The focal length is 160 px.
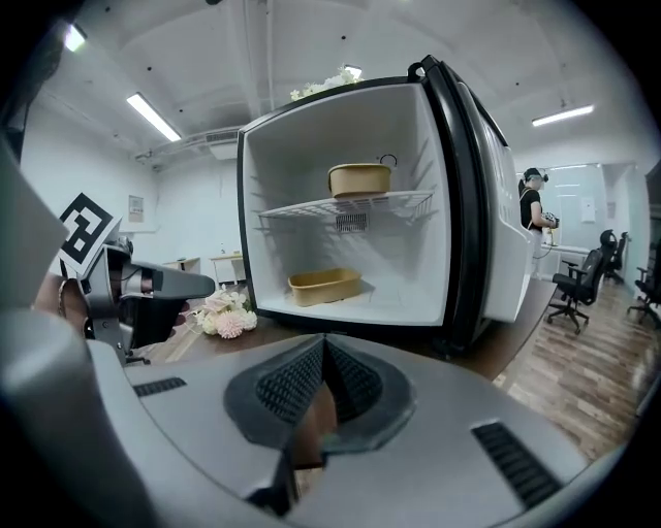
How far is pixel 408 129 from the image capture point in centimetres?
26.2

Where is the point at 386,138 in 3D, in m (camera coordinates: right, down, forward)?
(0.149, -0.310, 0.327)

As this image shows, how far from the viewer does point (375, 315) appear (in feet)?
0.88

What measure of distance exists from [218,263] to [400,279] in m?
3.79

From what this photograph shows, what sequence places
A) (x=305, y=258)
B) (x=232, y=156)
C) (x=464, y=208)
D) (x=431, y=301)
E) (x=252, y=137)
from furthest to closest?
1. (x=232, y=156)
2. (x=305, y=258)
3. (x=252, y=137)
4. (x=431, y=301)
5. (x=464, y=208)

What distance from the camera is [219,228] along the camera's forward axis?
119.88 inches

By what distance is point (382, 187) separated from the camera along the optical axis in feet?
0.79

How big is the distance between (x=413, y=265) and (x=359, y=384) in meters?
0.38

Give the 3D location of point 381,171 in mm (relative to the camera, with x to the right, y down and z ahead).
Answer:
(88, -147, 233)

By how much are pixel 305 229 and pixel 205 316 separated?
378mm

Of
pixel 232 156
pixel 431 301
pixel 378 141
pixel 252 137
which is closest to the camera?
pixel 431 301

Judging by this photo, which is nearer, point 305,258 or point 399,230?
point 399,230

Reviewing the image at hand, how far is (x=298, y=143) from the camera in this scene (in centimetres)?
34.0

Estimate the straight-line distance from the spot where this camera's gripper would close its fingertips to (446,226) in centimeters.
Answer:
22.4

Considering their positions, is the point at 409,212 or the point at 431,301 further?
the point at 409,212

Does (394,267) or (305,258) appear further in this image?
(305,258)

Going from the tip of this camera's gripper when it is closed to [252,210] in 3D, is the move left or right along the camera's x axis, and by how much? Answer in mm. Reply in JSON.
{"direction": "left", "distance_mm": 164}

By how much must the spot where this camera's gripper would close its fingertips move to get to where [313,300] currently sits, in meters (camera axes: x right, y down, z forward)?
(-0.025, 0.033, 0.211)

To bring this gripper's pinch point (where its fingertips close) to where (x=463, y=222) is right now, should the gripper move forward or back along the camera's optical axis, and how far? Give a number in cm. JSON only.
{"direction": "forward", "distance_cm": 5.9}

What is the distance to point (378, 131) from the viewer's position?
11.82 inches

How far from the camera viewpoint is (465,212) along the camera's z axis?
15.9 cm

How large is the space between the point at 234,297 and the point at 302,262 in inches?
9.10

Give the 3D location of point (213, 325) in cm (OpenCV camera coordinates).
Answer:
(-25.6, 14.6, 28.5)

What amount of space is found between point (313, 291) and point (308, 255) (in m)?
0.21

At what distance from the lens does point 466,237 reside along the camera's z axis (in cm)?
16.5

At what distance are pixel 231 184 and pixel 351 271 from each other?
3836 mm

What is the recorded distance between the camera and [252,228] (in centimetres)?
32.5
